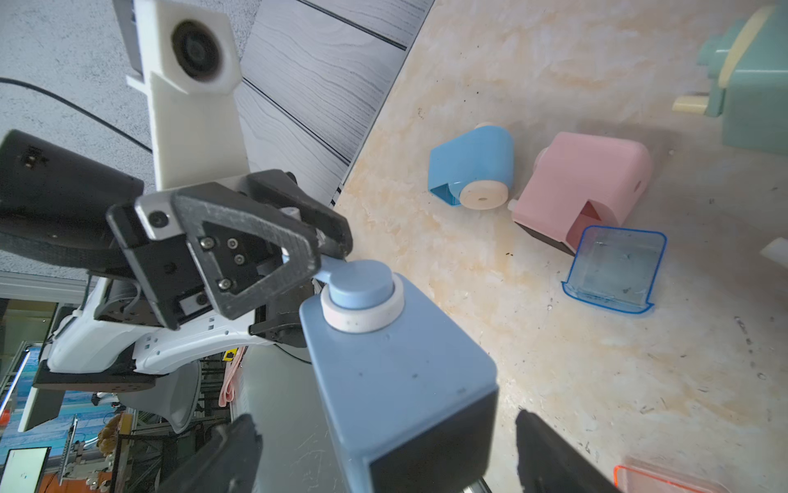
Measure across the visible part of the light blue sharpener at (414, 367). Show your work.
True size ≈ 4.9 cm
Endpoints: (320, 392), (483, 350)
Size in the image = √((483 − 320)² + (392 − 350)²) = 168 px
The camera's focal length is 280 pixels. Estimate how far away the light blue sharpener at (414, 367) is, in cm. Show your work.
Depth = focal length × true size ÷ size in the image = 280 × 4.9 ÷ 168 = 8.2 cm
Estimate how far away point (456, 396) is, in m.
0.07
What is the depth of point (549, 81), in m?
0.29
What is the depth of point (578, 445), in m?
0.22
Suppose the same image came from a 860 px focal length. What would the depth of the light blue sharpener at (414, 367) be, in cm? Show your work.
Depth = focal length × true size ÷ size in the image = 860 × 4.9 ÷ 168 = 25.1 cm
